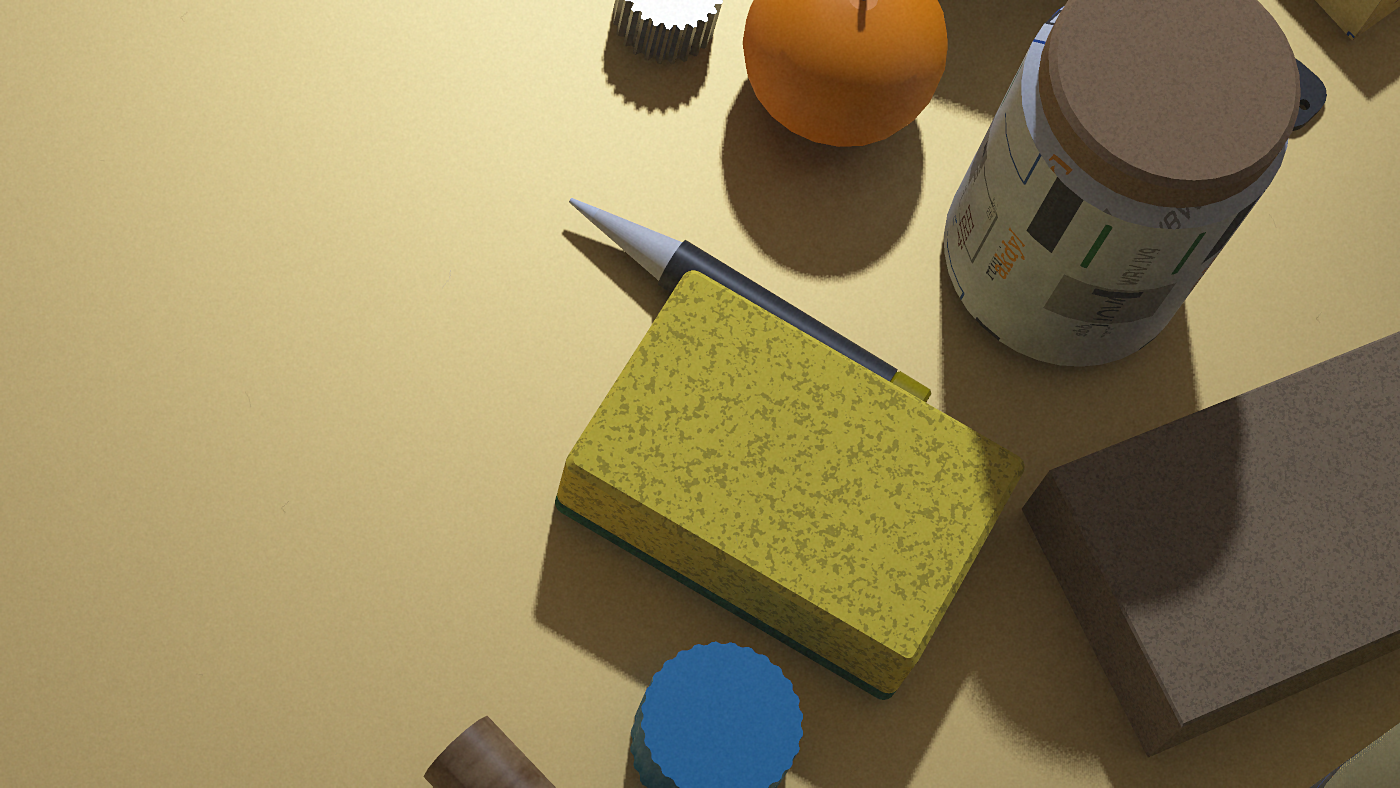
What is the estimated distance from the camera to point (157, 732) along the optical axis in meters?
0.787

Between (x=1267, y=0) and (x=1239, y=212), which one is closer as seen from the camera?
(x=1239, y=212)

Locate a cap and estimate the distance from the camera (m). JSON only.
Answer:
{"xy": [716, 721], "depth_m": 0.784}

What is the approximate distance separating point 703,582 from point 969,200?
5.53 inches

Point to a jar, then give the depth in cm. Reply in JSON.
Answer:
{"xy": [1119, 171], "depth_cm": 75.8}

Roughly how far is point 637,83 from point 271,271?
0.433 feet

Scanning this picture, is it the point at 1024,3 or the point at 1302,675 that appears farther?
the point at 1024,3

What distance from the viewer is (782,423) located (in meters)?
0.809

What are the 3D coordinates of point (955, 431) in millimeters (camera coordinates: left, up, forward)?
(-74, -11, 816)

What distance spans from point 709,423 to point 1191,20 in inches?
6.94

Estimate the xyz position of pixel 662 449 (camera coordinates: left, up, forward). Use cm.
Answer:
(1.1, -1.6, 80.1)

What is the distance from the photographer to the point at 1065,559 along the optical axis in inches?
32.70

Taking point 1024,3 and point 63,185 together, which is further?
point 1024,3

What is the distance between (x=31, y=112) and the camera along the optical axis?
0.853 meters

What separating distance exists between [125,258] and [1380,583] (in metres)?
0.383

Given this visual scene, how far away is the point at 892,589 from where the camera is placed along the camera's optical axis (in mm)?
795

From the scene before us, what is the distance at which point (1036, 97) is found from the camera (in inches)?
30.68

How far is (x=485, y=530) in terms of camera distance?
823mm

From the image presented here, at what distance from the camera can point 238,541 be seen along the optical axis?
0.811m
